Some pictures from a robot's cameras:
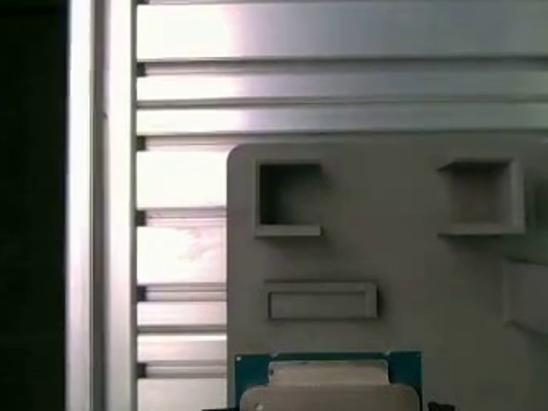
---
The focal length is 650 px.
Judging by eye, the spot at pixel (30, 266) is 1.198 m from the camera.
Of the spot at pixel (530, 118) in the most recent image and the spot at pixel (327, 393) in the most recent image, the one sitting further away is the spot at pixel (530, 118) in the most recent image.
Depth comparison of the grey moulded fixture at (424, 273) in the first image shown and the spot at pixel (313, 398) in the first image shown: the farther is the grey moulded fixture at (424, 273) in the first image shown.
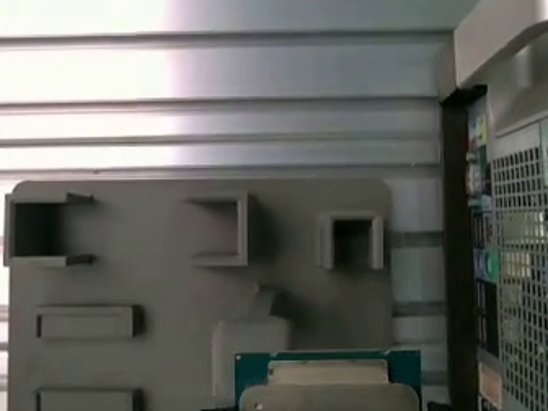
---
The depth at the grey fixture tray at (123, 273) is 0.375 m.
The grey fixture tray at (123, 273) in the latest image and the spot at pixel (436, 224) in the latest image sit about 0.183 m from each other.
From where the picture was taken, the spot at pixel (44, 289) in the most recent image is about 0.376 m away.
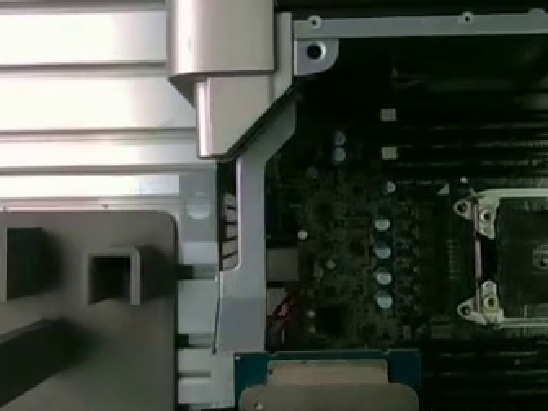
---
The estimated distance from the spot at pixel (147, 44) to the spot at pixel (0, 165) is 0.113 m.
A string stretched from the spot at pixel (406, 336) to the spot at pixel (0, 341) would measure 0.204 m.
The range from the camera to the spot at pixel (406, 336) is 0.352 m.
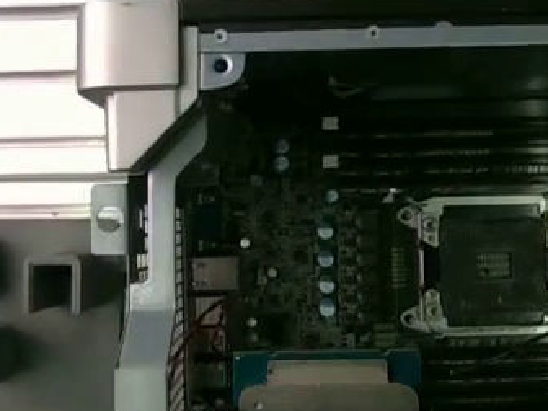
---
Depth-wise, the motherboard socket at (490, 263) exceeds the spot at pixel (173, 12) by 0.142 m.
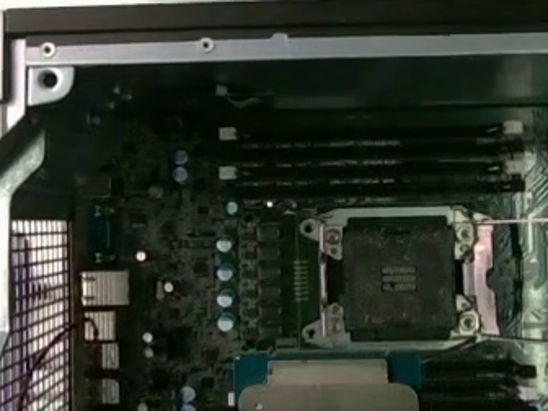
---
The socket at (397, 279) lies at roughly 0.342 m from the camera.
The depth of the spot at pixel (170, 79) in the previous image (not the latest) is 0.208 m.
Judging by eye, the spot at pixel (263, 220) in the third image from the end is 0.222 m from the camera.
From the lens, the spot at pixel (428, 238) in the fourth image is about 0.351 m away.
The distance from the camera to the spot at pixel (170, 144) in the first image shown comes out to 0.350 m.
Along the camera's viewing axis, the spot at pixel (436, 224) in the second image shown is 0.374 m out.
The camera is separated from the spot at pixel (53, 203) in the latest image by 0.270 m.
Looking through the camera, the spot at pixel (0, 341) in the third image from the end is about 0.301 m away.
